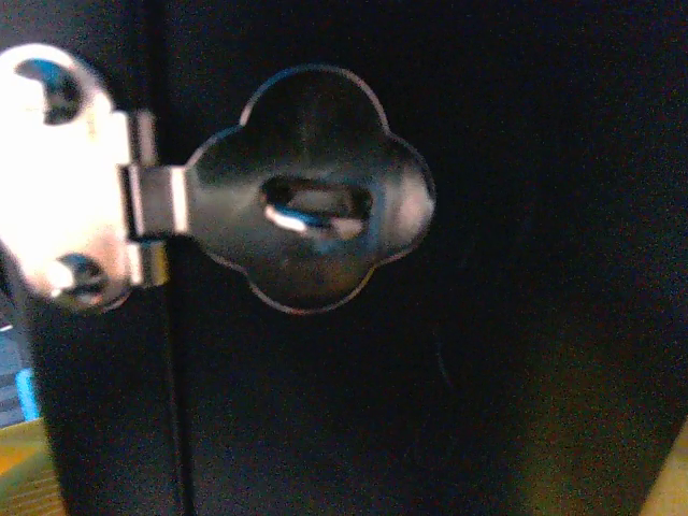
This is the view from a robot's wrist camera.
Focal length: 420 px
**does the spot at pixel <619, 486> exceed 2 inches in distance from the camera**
yes

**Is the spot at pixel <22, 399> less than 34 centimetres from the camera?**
no

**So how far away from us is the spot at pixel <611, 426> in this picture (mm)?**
75 millimetres from the camera.

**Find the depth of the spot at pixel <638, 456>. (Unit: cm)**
6.9 centimetres or so.

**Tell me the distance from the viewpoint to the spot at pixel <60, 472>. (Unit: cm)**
Roughly 6.8 centimetres from the viewpoint.

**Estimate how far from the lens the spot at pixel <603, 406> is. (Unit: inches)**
It's 3.0 inches away.

